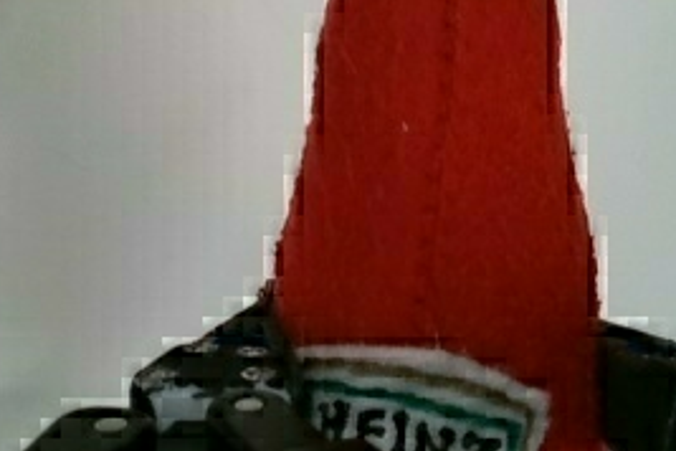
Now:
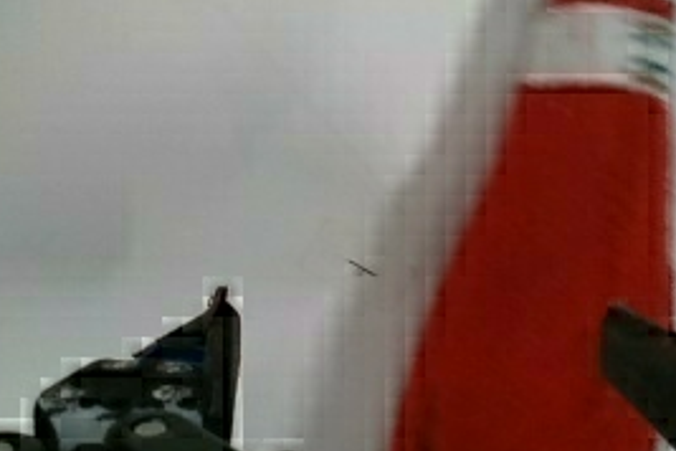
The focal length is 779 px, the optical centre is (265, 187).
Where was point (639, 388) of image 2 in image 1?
moved
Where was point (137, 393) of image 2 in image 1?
on the gripper
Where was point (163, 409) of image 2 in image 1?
on the gripper
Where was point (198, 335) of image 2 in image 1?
on the gripper
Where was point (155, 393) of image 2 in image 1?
on the gripper
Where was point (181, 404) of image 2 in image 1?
on the gripper
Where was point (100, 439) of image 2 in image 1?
on the gripper
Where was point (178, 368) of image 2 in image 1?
on the gripper
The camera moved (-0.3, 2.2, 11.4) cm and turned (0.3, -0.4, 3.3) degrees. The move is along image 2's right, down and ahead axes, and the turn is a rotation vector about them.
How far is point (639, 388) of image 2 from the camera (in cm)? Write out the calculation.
Match in image 1: it moved, so can't triangulate
Estimated depth ≈ 15.5 cm
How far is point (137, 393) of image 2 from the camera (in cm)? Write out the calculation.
Match in image 1: it moves with the camera, so can't triangulate
Estimated depth ≈ 11.6 cm
